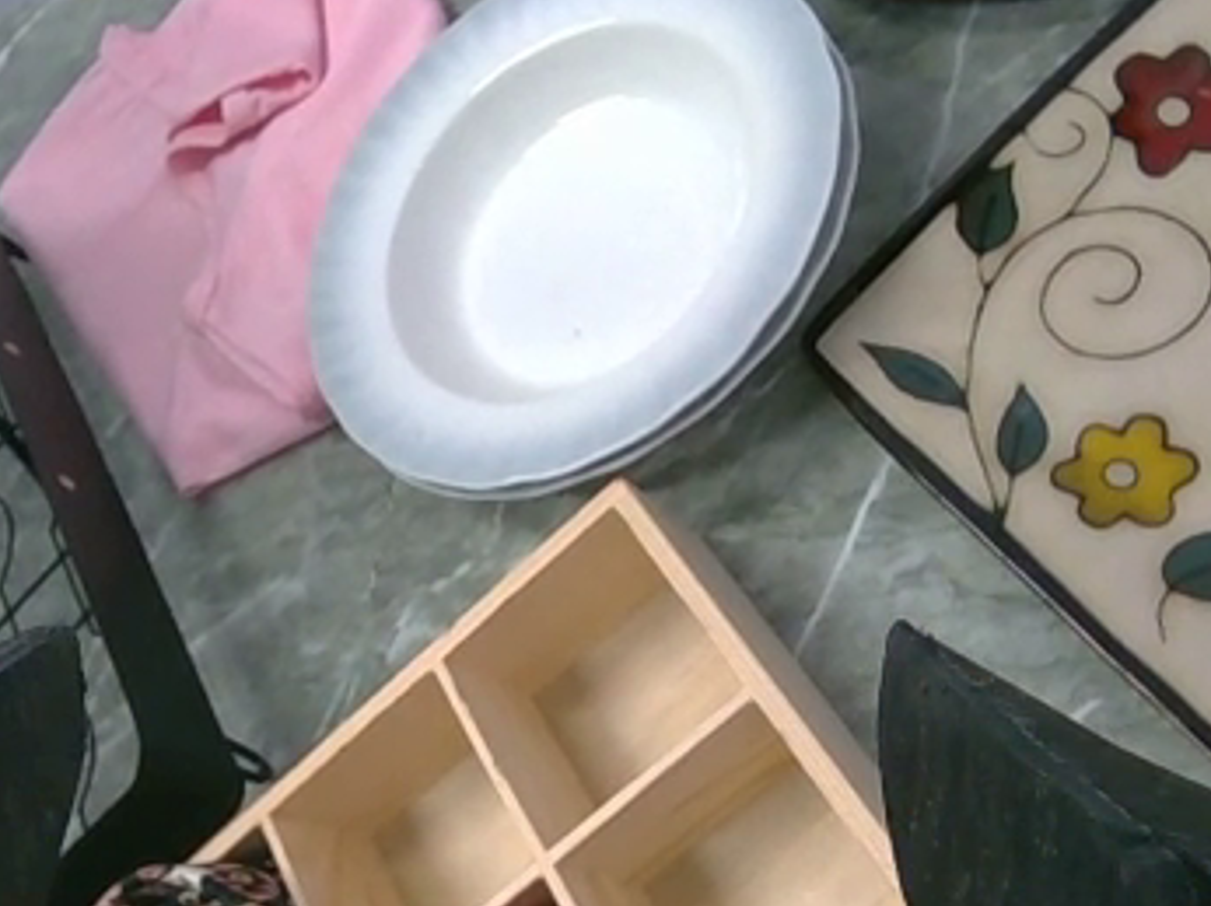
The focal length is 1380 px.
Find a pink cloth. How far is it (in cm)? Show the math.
Location: (162, 201)
Endpoints: (91, 347), (442, 16)
Span in the image = sqrt((442 - 91)^2 + (347 - 16)^2) = 482 px
Real span ≈ 22.5 cm
Depth = focal length * real span / span in the image = 1380 * 22.5 / 482 = 64.4 cm
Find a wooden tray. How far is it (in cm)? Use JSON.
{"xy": [708, 876], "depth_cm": 39.8}
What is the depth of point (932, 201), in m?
0.422
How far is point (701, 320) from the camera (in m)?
0.421
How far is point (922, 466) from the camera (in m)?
0.392
